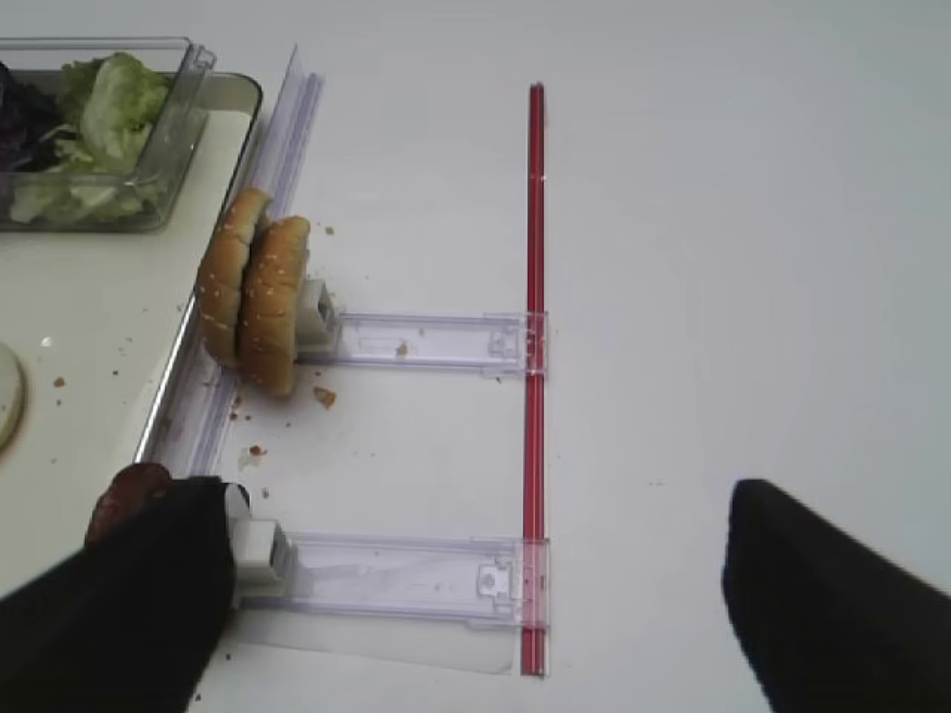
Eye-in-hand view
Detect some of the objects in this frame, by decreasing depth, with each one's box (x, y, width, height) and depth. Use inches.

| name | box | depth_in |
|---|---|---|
| clear plastic shelf divider | [250, 46, 72, 172] | 19.3 |
| purple lettuce | [0, 62, 64, 110] | 19.1 |
| green lettuce | [59, 59, 45, 67] | 18.8 |
| green lettuce | [79, 52, 89, 122] | 17.9 |
| green lettuce | [10, 140, 156, 84] | 17.1 |
| clear plastic container | [0, 37, 215, 195] | 17.0 |
| white tray | [0, 76, 262, 517] | 16.1 |
| clear plastic shelf divider | [297, 312, 250, 64] | 15.8 |
| white round object | [0, 343, 24, 107] | 14.8 |
| clear plastic shelf divider | [241, 533, 307, 95] | 12.8 |
| red strip | [522, 83, 23, 593] | 12.3 |
| brown sausage | [85, 463, 87, 82] | 11.2 |

